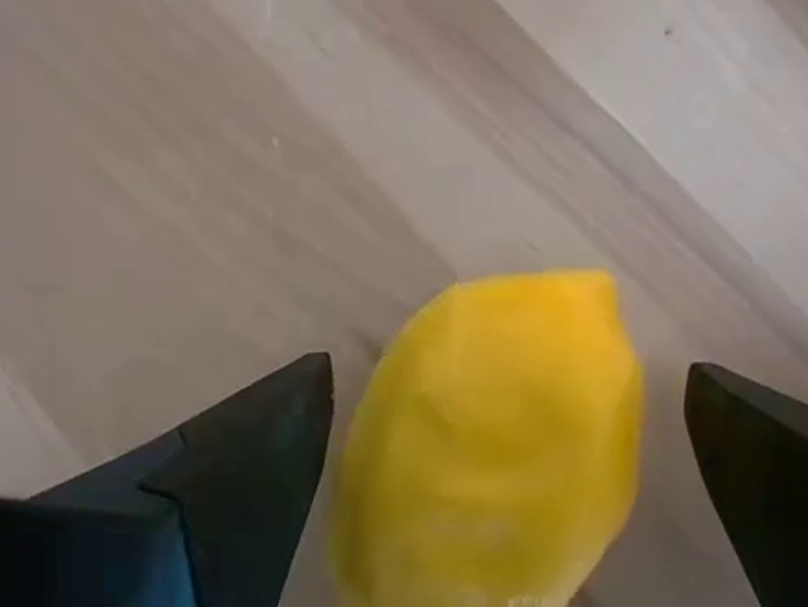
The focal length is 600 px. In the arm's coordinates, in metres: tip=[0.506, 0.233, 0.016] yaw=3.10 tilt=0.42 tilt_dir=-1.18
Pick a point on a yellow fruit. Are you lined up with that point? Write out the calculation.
Yellow fruit: at (486, 432)
Going straight down, the gripper lands at: (517, 378)
Offset right in the image ≈ -0.002 m
Offset up in the image ≈ -0.004 m
Image right, in the arm's axes = (cos(yaw), sin(yaw)) = (cos(3.10), sin(3.10)) = (-0.999, 0.042)
Image up, in the arm's axes = (-sin(yaw), cos(yaw)) = (-0.042, -0.999)
Move = offset right × image right + offset up × image up = -0.002 × (-0.999, 0.042) + (-0.004) × (-0.042, -0.999) = (0.002, 0.004) m
Target = tip + move = (0.506, 0.233) + (0.002, 0.004) = (0.508, 0.237) m
Distance to move = √(0.002² + 0.004²) = 0.004 m
Lined up (within 0.02 m)? 0.004 < 0.02, so yes
